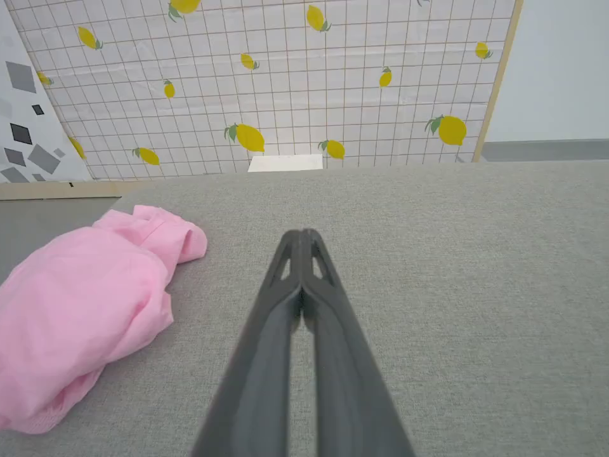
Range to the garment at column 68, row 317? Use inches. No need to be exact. Somewhere near 7 inches.
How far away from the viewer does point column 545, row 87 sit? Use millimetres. That's 928 millimetres.
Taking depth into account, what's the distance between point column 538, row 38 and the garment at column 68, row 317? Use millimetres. 1175 millimetres
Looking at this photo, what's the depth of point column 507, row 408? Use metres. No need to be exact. The depth is 0.20 metres.
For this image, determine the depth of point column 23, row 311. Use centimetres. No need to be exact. Point column 23, row 311 sits about 18 centimetres away.
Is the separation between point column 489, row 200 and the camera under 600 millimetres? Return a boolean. true
